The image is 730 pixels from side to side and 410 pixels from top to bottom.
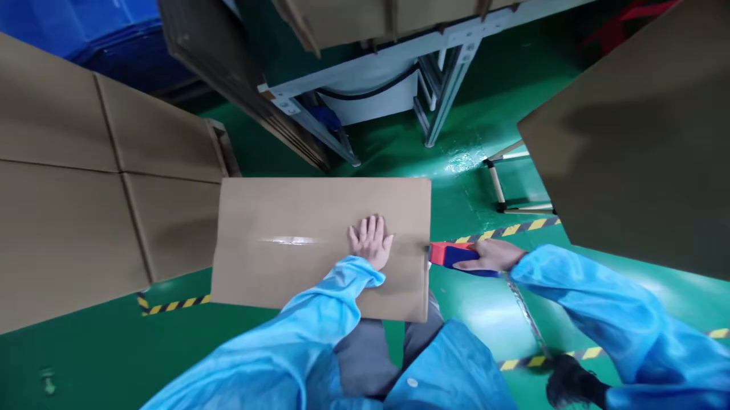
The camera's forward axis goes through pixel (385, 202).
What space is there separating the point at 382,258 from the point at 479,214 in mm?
837

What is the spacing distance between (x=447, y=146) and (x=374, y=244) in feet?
3.114

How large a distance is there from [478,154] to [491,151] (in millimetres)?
71

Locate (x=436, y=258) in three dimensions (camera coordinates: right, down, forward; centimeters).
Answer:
(11.3, 16.4, 40.4)

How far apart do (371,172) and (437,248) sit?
0.899m

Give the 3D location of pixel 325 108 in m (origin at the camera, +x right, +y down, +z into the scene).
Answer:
(-0.251, -0.524, 0.761)

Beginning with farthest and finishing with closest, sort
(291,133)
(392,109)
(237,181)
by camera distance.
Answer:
(392,109) > (291,133) > (237,181)

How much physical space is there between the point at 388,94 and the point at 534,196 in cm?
107.9

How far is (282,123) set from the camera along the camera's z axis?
0.564 meters

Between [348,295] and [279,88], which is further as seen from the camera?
[279,88]

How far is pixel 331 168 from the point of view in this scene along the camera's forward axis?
126.3cm

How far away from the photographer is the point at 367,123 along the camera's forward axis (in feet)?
3.460

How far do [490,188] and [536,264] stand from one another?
34.35 inches

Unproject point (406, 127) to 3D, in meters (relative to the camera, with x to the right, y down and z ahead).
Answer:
(0.123, -0.581, 1.052)

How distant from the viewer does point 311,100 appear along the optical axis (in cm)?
68.3

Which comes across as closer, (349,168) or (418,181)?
(418,181)

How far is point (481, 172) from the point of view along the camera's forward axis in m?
1.042

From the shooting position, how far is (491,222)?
107.2 cm

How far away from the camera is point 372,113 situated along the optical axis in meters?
0.941

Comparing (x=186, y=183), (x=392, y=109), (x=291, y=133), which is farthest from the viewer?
(x=186, y=183)

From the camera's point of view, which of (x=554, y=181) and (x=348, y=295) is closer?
(x=348, y=295)

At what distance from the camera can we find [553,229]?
1004mm

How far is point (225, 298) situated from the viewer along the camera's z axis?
22.23 inches
